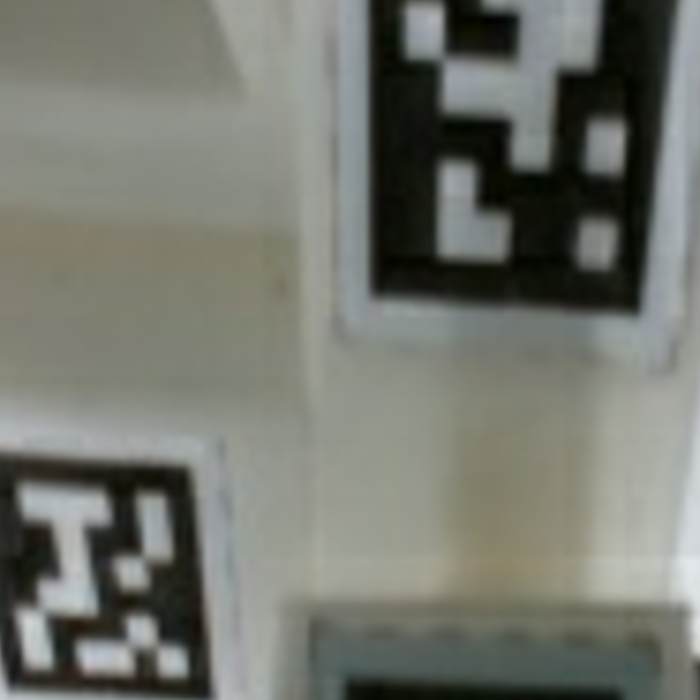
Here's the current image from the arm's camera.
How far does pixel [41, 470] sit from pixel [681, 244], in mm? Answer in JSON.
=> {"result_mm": 53}
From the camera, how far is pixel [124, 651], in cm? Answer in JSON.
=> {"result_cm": 11.1}
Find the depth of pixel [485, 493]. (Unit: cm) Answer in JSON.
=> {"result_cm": 9.3}
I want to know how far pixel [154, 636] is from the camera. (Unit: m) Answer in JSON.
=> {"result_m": 0.110}
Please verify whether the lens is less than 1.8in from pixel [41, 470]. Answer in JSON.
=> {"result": false}
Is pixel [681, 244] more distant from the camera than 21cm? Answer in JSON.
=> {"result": false}
